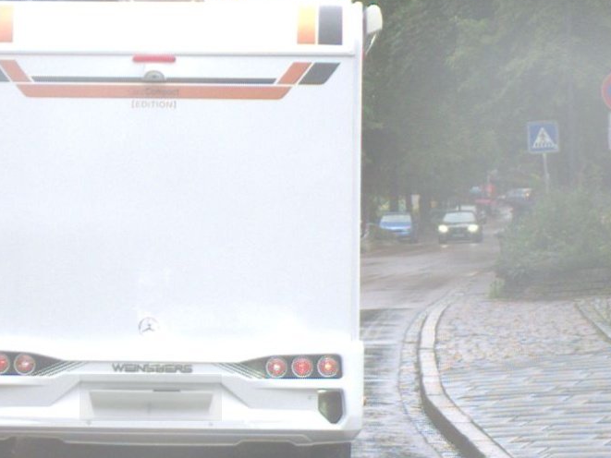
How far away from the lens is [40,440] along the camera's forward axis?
1627 cm

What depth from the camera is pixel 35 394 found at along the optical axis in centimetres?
1626

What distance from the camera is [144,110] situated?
16.3m

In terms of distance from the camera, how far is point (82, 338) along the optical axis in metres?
16.3

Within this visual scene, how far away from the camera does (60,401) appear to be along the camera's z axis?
1628cm
